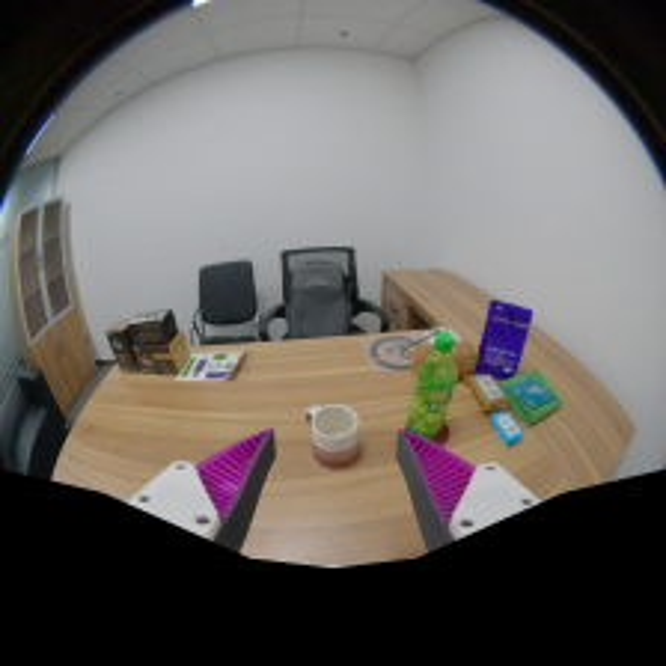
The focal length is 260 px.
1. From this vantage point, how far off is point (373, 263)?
178.2 cm
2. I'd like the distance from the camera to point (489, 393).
46.8 cm
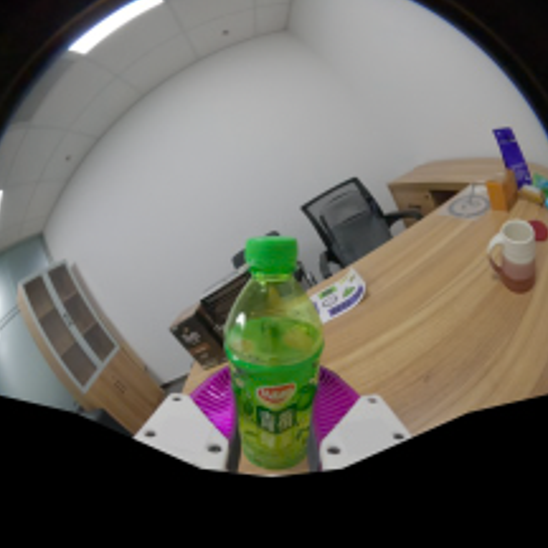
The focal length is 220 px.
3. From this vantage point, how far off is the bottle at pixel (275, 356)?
9.1 cm
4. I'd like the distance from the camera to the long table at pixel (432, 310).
27.0 cm
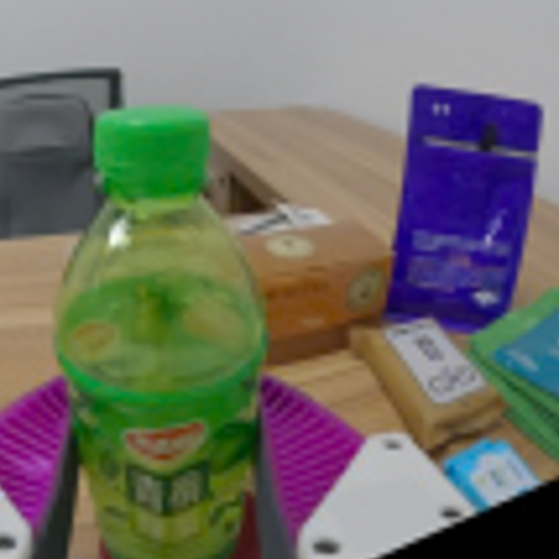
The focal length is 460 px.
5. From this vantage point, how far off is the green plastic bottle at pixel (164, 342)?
9.5 cm
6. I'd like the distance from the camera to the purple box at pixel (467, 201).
34.5 cm
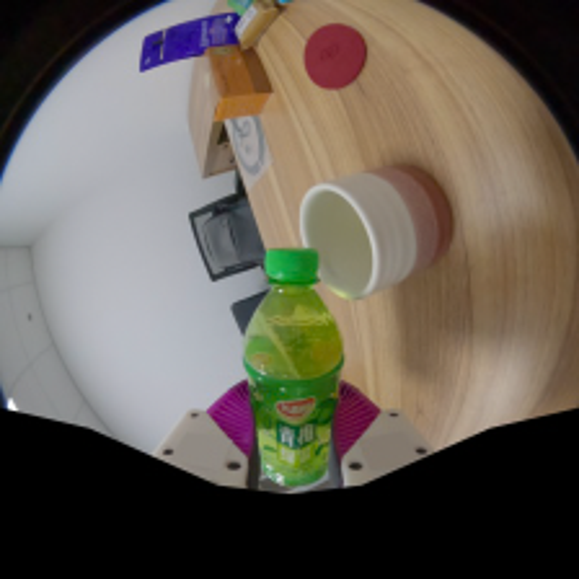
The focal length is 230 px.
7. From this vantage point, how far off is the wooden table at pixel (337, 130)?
17.3 cm
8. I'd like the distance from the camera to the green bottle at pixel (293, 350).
9.5 cm
